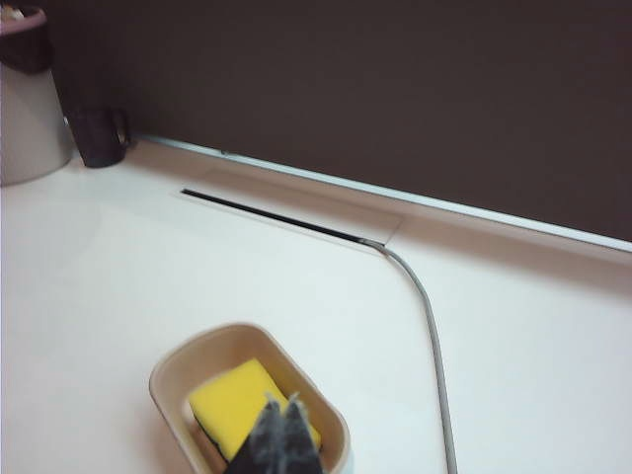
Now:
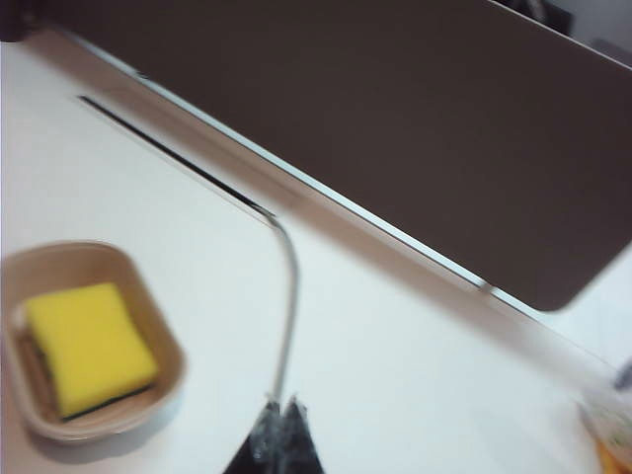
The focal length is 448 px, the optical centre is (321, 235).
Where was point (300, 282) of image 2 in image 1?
[430, 306]
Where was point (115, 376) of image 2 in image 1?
hidden
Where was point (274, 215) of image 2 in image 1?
[382, 244]
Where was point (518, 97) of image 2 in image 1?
[611, 35]
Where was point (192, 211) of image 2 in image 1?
[304, 265]
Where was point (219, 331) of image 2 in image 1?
[365, 379]
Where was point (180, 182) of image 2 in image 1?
[286, 240]
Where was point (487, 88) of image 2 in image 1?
[570, 39]
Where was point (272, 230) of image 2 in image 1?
[385, 260]
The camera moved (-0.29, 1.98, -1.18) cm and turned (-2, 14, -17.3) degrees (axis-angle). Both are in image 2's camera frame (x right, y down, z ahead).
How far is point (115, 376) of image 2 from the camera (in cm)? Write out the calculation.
In image 1: hidden, so can't triangulate
Estimated depth ~ 34.3 cm
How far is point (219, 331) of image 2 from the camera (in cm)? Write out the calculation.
In image 1: (365, 379)
Lens distortion: small
Without the rotation = (365, 379) rotated by (2, -14, 17.3) degrees = (214, 354)
Disparity in y = 354 - 331 = 23 px
Pixels from centre = 354 - 235 = 119 px
Depth = (focal length * move down - pixels from centre * move ahead) / disparity = (448 * 1.98 - 119 * (-1.18)) / 23 = (887.04 - (-140.42)) / 23 = 1027.46 / 23 = 44.7 cm
